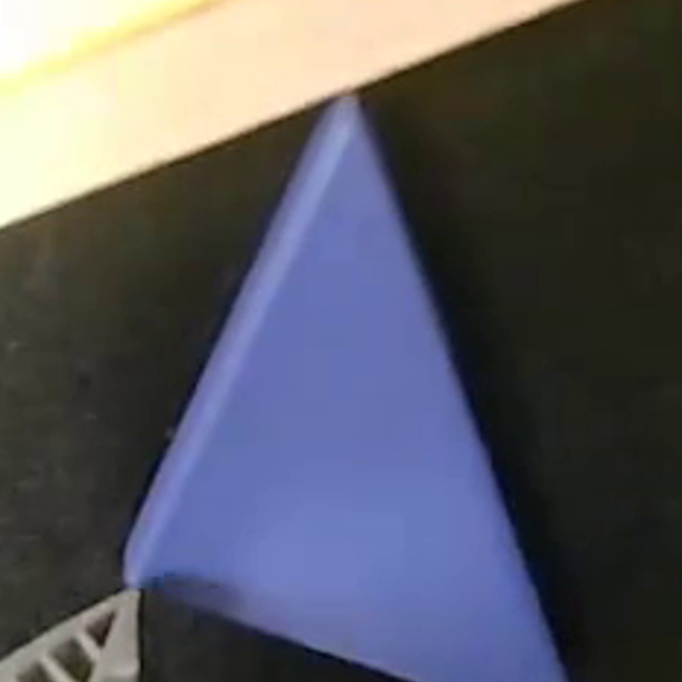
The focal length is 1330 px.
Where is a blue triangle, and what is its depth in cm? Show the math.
Location: (346, 478)
Opposite edges: (131, 533), (470, 413)
Span in the image = √((470 - 131)² + (533 - 413)²) = 360 px
Physical span ≈ 3.3 cm
Distance from the camera = focal length · physical span / span in the image = 1330 · 3.3 / 360 = 12.2 cm
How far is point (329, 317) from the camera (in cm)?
11.4
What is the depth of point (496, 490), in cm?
12.1
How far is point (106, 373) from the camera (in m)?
0.121
